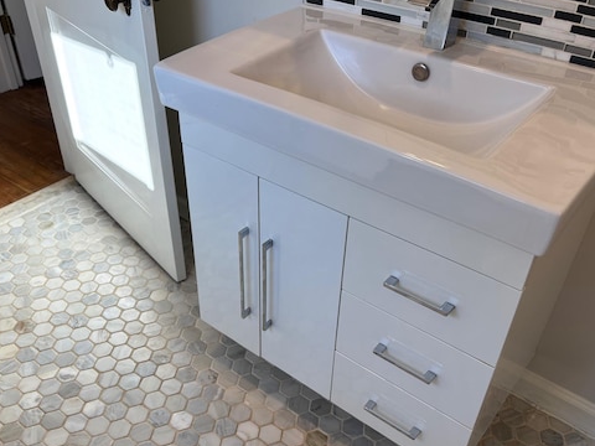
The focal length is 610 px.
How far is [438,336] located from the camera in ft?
3.38

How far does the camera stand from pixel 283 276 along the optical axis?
124 cm

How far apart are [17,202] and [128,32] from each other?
0.98 metres

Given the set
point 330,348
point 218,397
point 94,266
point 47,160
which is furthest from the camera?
point 47,160

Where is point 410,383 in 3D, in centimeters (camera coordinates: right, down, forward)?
(21, 30, 113)

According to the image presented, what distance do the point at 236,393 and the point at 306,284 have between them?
473 millimetres

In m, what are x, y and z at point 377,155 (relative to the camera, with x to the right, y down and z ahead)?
(0.11, -0.10, 0.88)

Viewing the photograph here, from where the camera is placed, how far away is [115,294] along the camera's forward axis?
5.85 ft

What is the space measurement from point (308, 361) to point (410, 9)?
0.77 metres

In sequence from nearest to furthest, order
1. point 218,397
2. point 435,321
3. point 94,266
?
point 435,321 → point 218,397 → point 94,266

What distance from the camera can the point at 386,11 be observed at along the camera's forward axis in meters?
1.30

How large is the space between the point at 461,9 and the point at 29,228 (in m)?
1.53

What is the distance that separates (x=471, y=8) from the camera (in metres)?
1.20

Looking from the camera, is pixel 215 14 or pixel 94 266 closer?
pixel 215 14

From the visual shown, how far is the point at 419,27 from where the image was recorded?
1.28 metres

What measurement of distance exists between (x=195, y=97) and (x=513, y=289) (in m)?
0.61

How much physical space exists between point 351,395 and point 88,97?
1.22 metres

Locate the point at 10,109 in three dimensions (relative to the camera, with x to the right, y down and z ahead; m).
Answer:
(-1.30, -0.51, 2.73)

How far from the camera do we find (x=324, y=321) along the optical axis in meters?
1.22

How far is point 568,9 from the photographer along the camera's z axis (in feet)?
3.61

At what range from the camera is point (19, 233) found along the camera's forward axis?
2000 millimetres

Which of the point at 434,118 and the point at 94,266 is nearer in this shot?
the point at 434,118

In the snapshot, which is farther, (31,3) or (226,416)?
(31,3)
